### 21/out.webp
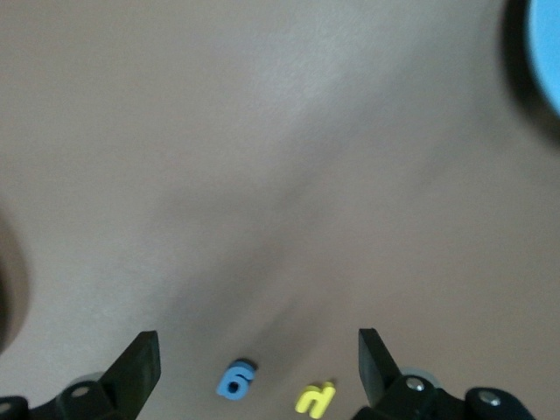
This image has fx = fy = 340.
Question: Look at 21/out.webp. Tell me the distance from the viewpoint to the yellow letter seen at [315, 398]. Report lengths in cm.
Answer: 29.1 centimetres

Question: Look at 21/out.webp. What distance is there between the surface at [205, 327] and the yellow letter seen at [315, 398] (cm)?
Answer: 11.3 centimetres

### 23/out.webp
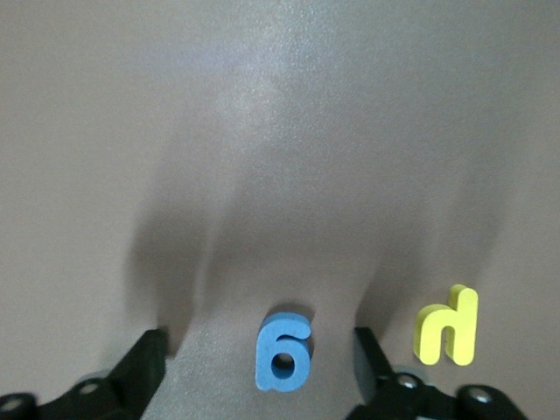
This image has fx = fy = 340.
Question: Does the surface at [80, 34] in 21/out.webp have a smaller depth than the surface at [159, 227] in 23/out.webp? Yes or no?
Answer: No

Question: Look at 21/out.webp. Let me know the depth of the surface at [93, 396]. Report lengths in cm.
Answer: 10.0 centimetres

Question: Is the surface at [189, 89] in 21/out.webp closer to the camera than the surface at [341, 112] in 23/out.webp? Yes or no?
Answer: No

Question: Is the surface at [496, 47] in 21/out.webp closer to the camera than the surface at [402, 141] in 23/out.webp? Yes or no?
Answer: No

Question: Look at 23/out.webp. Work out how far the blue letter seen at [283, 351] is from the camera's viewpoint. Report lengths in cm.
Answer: 14.2 centimetres

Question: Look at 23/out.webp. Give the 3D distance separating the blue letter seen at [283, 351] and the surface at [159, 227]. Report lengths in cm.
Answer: 7.5 centimetres

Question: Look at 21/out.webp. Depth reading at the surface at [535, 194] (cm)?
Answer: 27.4 centimetres

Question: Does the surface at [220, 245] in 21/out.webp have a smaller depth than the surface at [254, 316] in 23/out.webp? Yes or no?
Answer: No

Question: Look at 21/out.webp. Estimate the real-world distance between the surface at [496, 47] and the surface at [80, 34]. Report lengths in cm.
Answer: 30.9 centimetres

